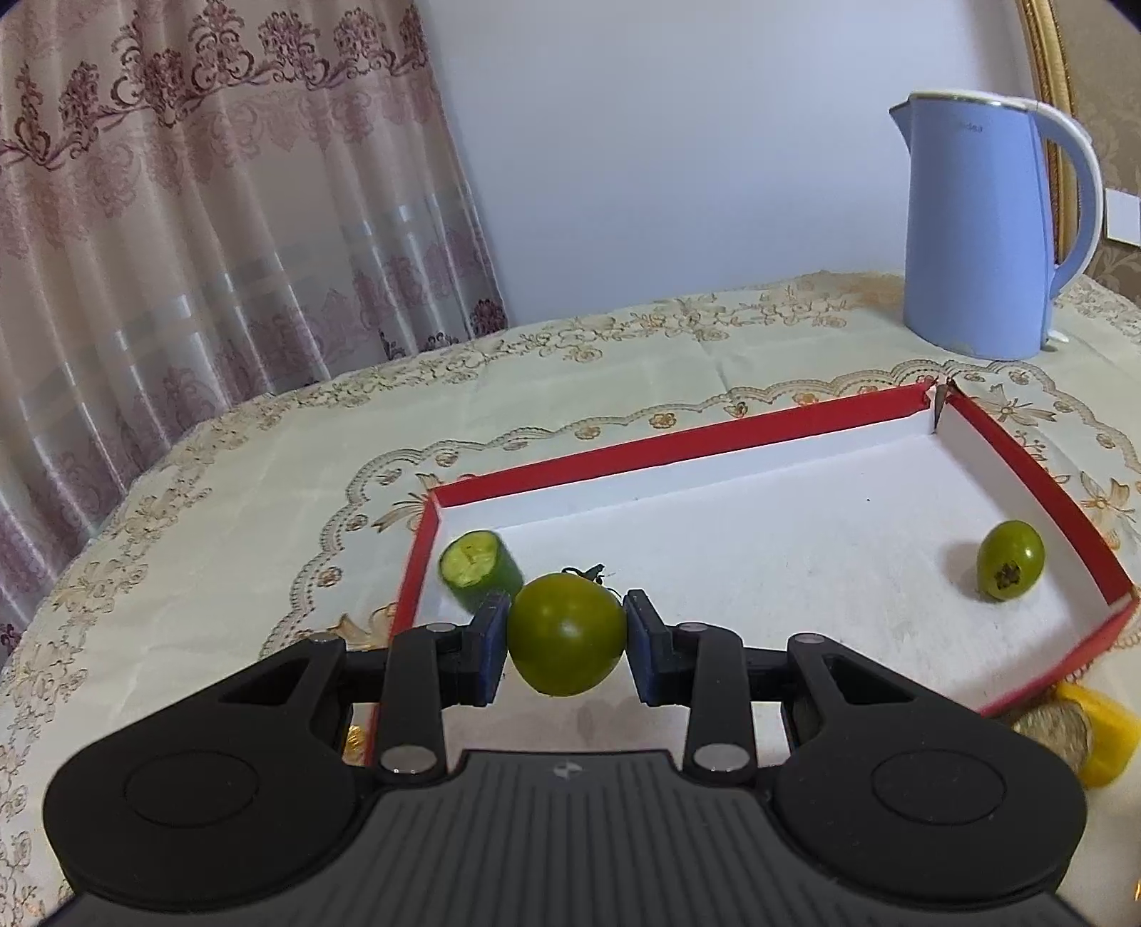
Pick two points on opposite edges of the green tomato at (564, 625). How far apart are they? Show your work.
True size ≈ 3.3 cm
Edges: (547, 574), (586, 691)
Size in the image = √((586 − 547)² + (691 − 574)²) = 123 px
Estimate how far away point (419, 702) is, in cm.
7.3
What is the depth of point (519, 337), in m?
0.563
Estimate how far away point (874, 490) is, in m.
0.255
